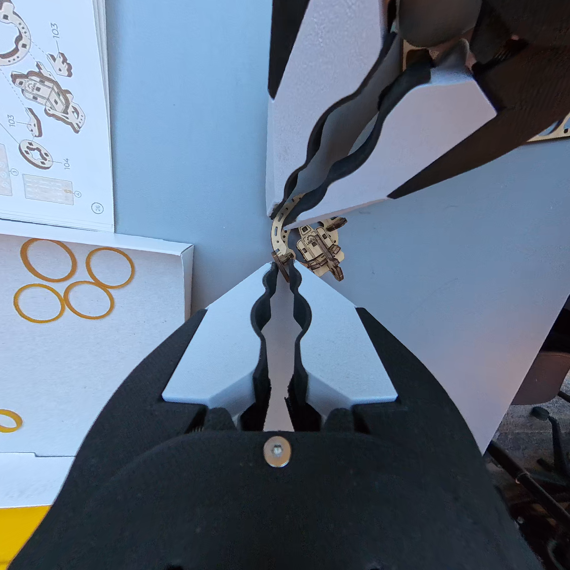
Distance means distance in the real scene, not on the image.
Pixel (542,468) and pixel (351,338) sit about 240.2 centimeters from each other.
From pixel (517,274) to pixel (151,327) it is 29.8 centimeters.
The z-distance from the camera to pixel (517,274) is 20.4 centimeters.
